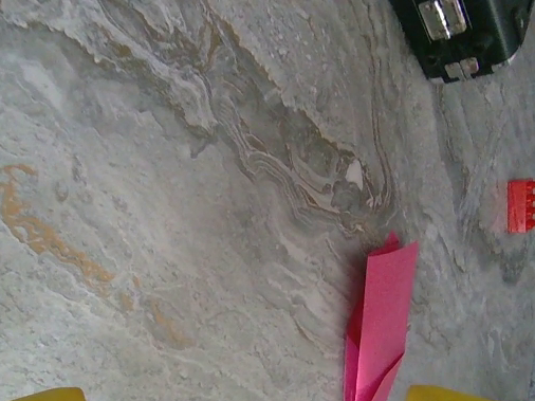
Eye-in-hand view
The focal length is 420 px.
| breadth of the red block | 31 mm |
| the red block end-to-end length | 65 mm |
